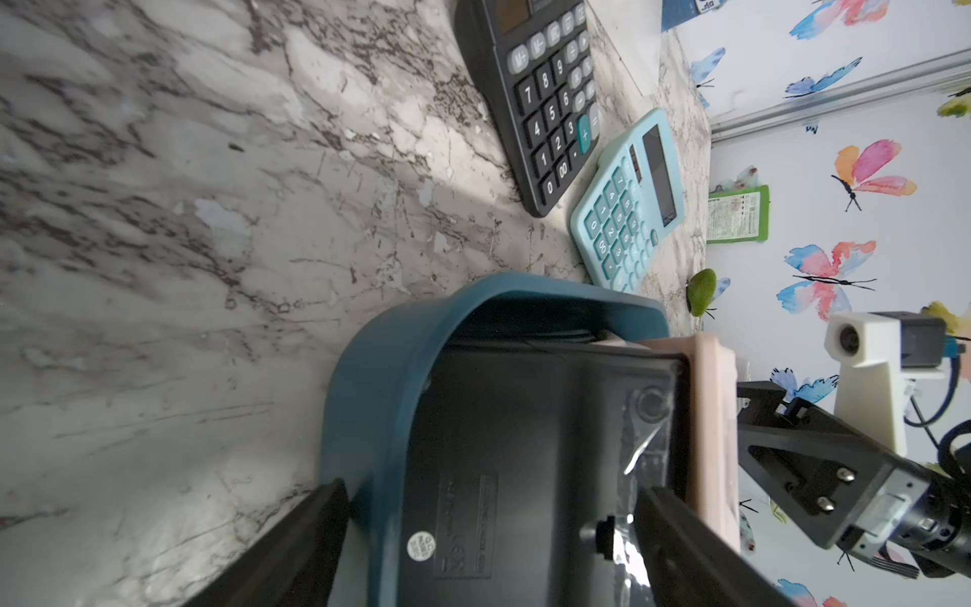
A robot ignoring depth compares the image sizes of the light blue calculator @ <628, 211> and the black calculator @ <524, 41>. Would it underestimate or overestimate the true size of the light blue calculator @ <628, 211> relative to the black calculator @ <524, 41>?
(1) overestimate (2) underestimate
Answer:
2
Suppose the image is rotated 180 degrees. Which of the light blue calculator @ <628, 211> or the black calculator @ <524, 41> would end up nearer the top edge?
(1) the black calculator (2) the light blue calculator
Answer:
2
